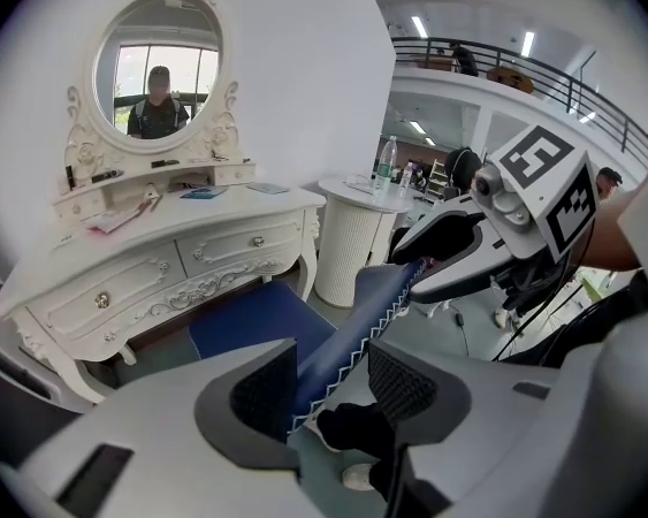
| front-most of the spot at (x=328, y=251), the spot at (x=390, y=221) | spot at (x=390, y=221) |
| the spot at (x=352, y=264) distance from lens (mm) | 972 |
| the spot at (x=352, y=264) distance from the spot at (x=390, y=221) (mm) | 314 |
| farther one between the spot at (x=490, y=198) and the spot at (x=252, y=238) | spot at (x=252, y=238) |
| greater camera distance (the spot at (x=395, y=286), the spot at (x=275, y=130)) | spot at (x=275, y=130) |
| the spot at (x=275, y=130) distance from the spot at (x=328, y=251) (mm) | 708 |
